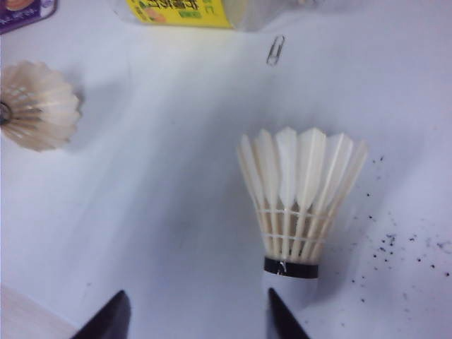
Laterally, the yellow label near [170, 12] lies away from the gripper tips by 4.2cm to the left.
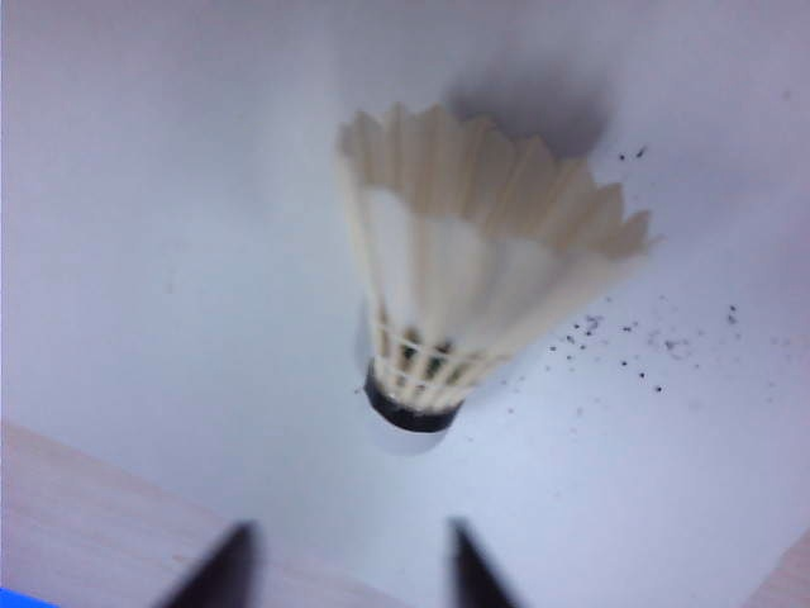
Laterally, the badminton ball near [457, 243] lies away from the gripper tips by 1.7cm to the right.
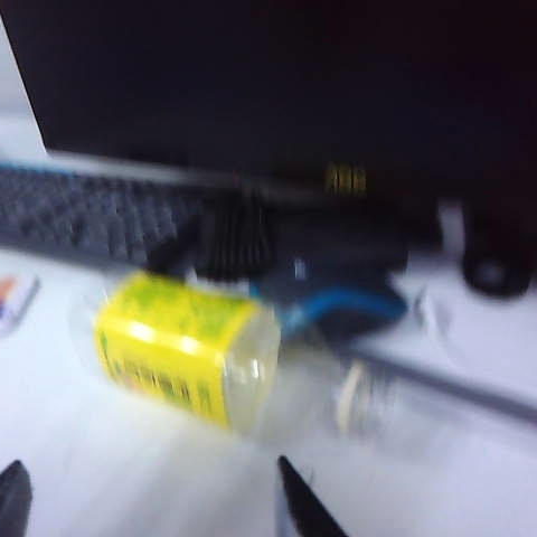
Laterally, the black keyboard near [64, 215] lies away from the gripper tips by 12.5cm to the left.
